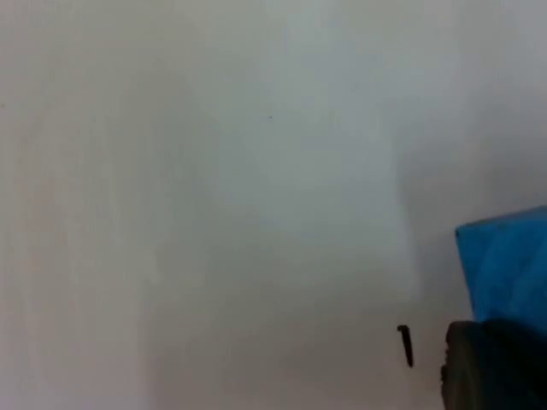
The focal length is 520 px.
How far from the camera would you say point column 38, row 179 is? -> 12.2 cm
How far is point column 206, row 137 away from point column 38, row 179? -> 4.0 cm
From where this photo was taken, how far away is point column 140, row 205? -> 12.6 cm
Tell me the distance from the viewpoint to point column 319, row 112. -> 13.8 cm
